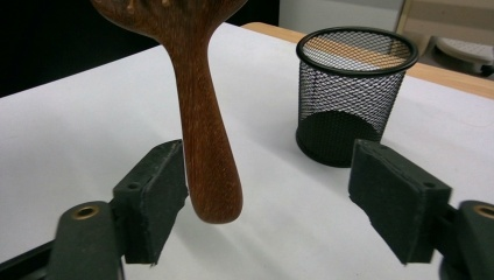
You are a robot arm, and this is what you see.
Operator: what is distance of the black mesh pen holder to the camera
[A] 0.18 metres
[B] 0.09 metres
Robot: A
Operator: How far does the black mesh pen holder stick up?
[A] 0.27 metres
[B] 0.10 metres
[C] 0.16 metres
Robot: B
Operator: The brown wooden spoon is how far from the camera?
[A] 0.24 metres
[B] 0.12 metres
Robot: B
